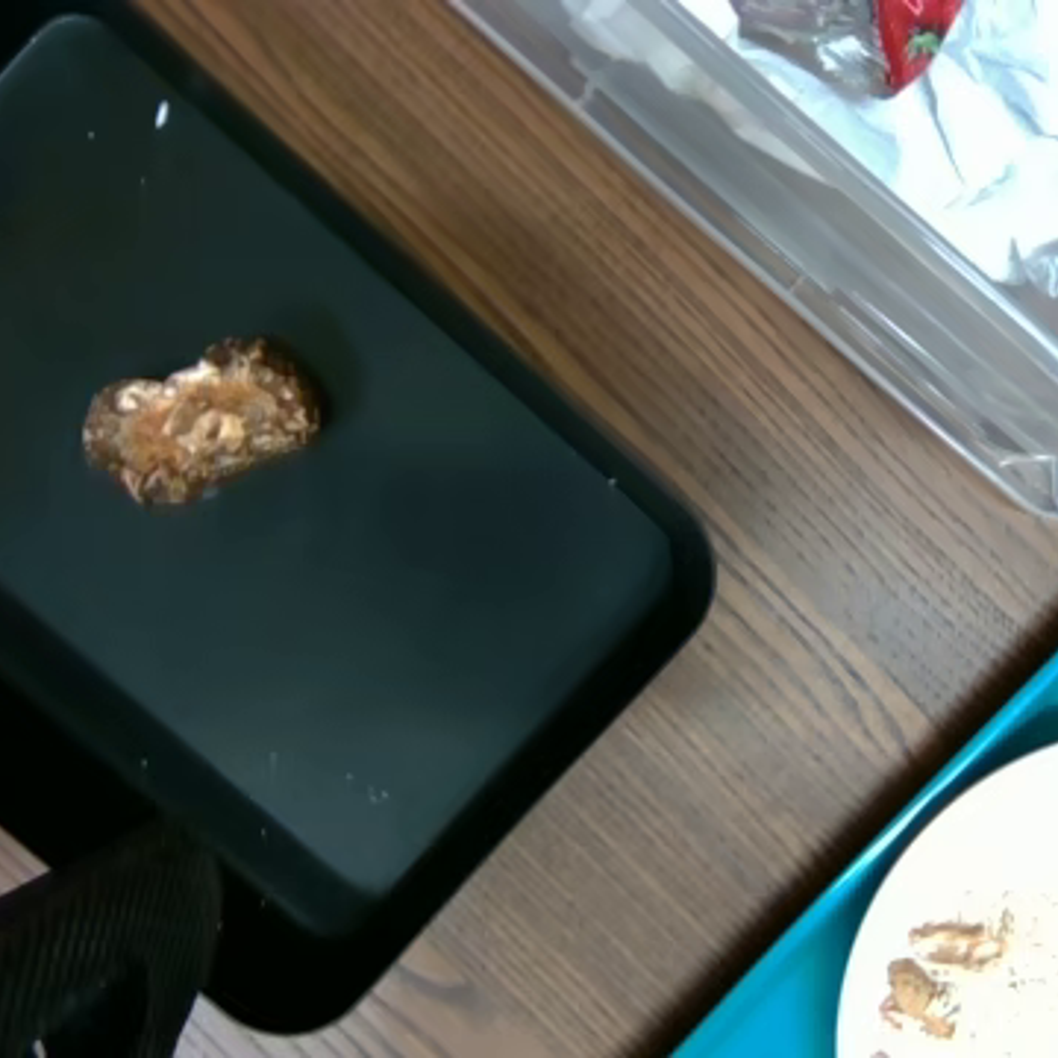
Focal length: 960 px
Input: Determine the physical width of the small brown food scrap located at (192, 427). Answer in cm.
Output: 3.1
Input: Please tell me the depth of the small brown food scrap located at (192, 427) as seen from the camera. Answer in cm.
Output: 26.6
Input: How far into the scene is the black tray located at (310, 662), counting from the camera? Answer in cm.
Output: 29.4
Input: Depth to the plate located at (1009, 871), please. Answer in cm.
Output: 29.7
